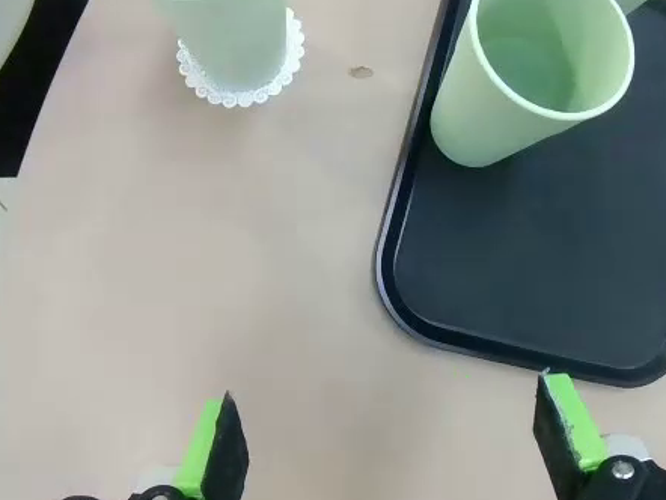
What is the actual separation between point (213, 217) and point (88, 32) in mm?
190

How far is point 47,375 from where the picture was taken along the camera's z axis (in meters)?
0.372

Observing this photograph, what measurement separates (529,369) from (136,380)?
282mm

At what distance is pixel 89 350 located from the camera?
0.374 m

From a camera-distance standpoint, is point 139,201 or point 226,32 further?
point 139,201

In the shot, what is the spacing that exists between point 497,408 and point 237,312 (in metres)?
0.200

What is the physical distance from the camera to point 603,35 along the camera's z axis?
24.8 cm

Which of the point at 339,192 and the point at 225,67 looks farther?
the point at 339,192

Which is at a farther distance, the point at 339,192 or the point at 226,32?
the point at 339,192

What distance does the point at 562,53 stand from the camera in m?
0.290

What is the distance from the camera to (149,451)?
14.57 inches

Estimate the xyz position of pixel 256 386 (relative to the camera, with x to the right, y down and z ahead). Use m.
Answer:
(-0.054, 0.096, 0.375)

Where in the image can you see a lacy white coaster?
[290, 54]

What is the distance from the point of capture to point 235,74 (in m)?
0.348

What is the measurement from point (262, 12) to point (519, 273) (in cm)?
25.1

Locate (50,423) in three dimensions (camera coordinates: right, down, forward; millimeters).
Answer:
(-219, 135, 369)

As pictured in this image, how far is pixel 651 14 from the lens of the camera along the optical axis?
1.302ft

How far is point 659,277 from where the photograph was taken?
383 mm
